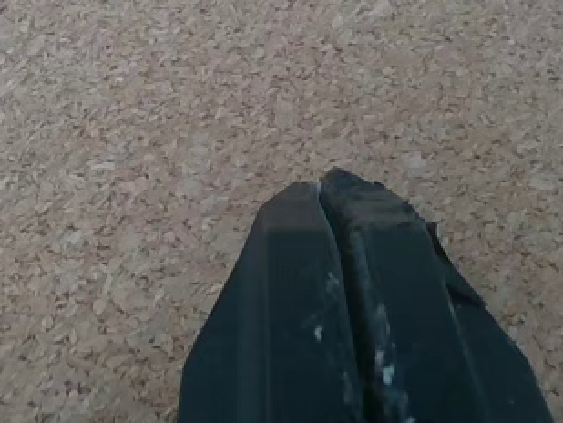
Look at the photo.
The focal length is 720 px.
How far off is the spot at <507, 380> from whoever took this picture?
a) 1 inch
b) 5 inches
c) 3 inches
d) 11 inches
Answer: c) 3 inches
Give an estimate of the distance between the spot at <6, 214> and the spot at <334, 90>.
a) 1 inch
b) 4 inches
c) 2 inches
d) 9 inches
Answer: c) 2 inches
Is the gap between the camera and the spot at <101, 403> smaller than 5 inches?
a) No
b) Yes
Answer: b) Yes
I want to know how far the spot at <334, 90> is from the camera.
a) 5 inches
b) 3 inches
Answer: a) 5 inches
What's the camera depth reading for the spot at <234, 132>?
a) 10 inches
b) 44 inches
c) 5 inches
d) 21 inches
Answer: c) 5 inches
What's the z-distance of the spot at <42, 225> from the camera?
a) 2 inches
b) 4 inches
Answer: b) 4 inches
